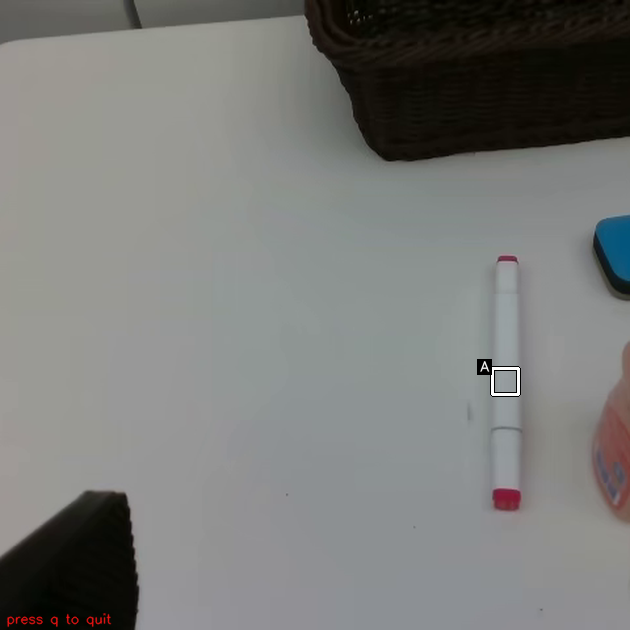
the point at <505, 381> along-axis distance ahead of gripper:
26.0 cm
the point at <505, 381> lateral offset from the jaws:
7.2 cm to the right
